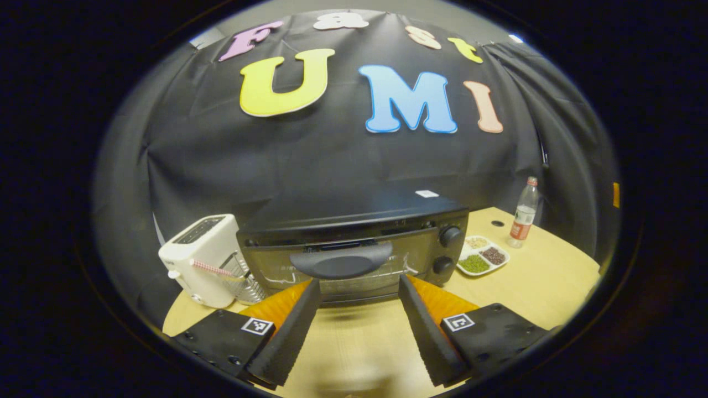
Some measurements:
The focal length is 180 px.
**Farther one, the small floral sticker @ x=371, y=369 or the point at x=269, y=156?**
No small floral sticker in this image

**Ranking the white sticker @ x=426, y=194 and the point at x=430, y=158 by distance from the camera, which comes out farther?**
point at x=430, y=158

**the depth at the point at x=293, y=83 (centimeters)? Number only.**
43.7

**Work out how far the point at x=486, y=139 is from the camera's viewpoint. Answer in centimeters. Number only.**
57.5

